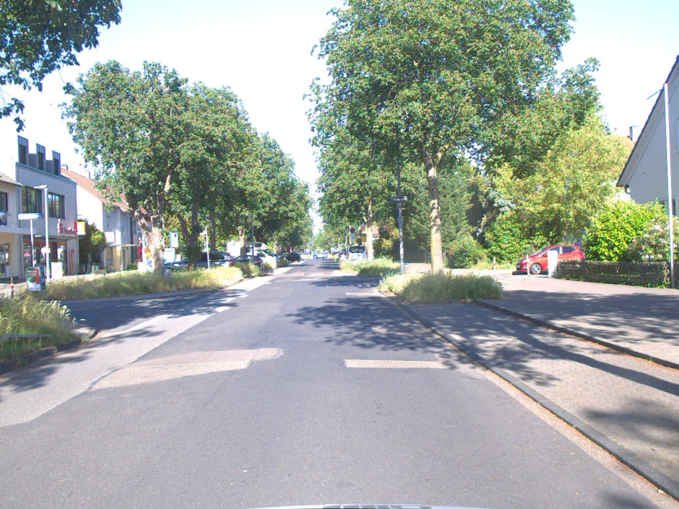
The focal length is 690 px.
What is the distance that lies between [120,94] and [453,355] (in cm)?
2806

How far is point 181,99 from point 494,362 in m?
29.3

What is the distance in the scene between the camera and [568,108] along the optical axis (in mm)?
20397

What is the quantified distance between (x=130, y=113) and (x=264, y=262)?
92.1 feet

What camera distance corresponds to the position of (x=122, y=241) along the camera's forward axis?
72788 mm

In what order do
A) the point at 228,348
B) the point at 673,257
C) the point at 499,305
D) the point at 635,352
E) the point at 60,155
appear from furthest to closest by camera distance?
the point at 60,155 > the point at 673,257 > the point at 499,305 > the point at 228,348 > the point at 635,352

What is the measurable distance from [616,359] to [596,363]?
1.03 feet

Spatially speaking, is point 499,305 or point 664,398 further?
point 499,305

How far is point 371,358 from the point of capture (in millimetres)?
10167

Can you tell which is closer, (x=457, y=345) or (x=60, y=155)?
(x=457, y=345)

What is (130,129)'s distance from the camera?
28941 millimetres

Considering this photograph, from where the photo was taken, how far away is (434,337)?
12723 mm

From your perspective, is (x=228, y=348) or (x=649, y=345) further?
(x=228, y=348)

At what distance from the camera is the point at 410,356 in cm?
1028

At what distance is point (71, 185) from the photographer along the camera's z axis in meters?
57.9

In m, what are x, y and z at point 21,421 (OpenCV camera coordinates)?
(-3.16, 1.59, 6.83)

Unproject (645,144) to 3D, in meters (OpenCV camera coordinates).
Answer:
(11.39, -3.89, 25.46)

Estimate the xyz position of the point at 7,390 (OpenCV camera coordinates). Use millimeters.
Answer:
(-4226, 1653, 8753)

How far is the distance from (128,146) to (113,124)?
3.50 ft

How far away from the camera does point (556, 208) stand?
39428 millimetres

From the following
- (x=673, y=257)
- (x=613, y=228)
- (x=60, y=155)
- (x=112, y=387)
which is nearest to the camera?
(x=112, y=387)

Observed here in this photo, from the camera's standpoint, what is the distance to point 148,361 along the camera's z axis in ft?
33.9

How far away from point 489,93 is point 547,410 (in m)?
14.0
